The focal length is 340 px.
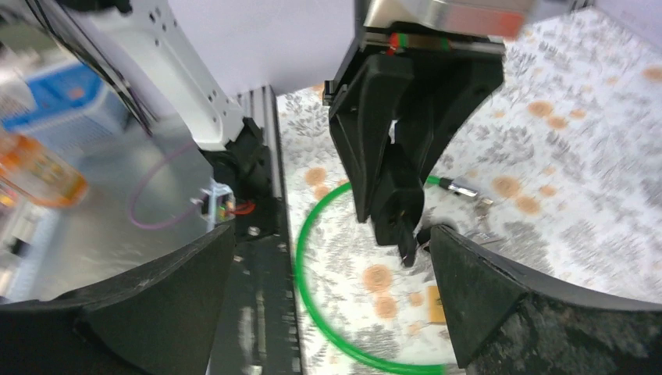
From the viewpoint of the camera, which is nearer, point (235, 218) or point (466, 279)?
point (466, 279)

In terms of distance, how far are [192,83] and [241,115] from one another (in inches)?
3.78

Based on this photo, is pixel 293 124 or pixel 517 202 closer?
pixel 517 202

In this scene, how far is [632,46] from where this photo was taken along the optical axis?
0.620m

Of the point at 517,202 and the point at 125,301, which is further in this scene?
the point at 517,202

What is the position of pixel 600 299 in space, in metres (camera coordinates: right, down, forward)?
(0.058, 0.023, 0.072)

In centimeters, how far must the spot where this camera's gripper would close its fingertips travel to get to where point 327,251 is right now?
35.8

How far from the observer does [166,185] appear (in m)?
0.656

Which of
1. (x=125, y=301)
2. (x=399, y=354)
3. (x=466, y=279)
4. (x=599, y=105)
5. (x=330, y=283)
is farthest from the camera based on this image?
(x=599, y=105)

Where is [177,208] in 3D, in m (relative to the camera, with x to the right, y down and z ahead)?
(-0.286, 0.032, 0.613)

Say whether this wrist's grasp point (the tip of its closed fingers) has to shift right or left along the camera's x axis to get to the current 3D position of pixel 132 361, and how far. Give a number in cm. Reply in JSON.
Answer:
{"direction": "left", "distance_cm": 4.4}

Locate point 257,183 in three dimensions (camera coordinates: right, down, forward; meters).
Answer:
(-0.125, -0.012, 0.550)

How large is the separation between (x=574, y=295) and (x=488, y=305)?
24mm

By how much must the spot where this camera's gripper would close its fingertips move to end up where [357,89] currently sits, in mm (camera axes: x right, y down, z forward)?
(14, -77, 46)

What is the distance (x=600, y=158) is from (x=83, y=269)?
2.797 feet

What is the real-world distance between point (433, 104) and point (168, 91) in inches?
12.69

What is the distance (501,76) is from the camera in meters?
0.172

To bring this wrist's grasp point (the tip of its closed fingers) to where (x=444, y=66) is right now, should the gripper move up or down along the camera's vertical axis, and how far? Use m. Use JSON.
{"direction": "up", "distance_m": 0.084}

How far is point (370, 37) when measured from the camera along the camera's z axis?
166 mm

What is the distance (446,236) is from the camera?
0.422 feet

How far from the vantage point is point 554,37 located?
2.231ft

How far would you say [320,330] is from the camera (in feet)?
1.414

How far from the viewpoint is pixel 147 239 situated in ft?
1.917

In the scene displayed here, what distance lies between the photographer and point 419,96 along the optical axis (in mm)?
211

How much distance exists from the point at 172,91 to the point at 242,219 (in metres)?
0.235

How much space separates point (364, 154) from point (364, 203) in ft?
0.130

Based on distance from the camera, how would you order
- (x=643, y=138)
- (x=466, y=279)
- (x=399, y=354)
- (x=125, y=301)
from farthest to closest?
1. (x=643, y=138)
2. (x=399, y=354)
3. (x=466, y=279)
4. (x=125, y=301)
